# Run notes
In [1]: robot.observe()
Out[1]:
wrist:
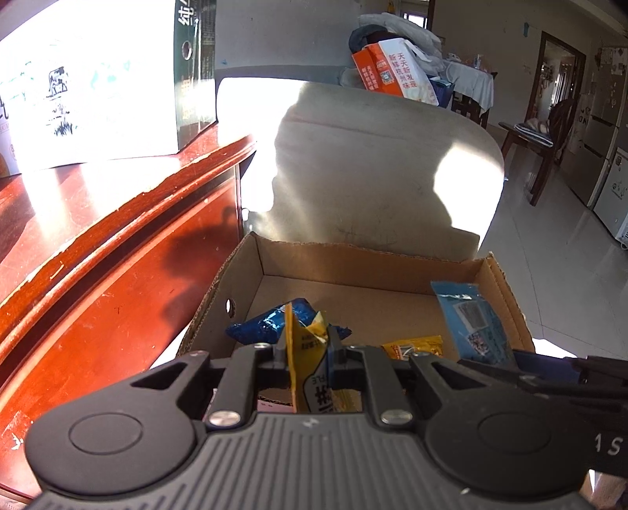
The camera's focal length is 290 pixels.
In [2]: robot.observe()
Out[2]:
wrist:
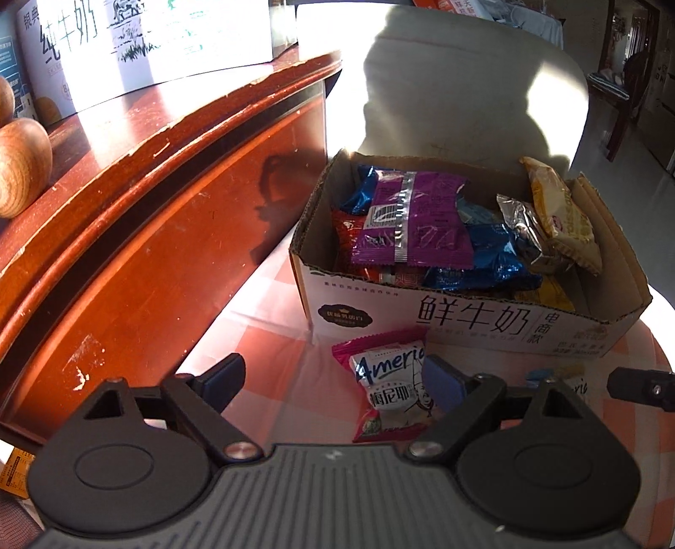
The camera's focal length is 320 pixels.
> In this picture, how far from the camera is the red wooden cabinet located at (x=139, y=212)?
0.164 m.
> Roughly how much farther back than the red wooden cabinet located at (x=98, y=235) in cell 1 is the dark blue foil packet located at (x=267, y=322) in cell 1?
0.089 m.
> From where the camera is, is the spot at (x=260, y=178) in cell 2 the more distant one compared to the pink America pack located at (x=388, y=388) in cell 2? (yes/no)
Yes.
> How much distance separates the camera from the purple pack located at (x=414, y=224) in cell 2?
0.229 m.
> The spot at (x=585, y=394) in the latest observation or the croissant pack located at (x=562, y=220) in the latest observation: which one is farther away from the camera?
The croissant pack located at (x=562, y=220) in the latest observation.
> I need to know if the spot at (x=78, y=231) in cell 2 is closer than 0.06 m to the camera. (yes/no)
No.
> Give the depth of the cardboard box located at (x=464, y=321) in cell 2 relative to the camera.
0.212 m.
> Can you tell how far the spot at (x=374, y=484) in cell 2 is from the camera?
0.050 m.
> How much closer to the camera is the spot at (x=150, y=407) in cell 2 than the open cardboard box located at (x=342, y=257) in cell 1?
0.262 m.
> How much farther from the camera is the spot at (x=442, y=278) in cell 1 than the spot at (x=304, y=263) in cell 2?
0.126 m.
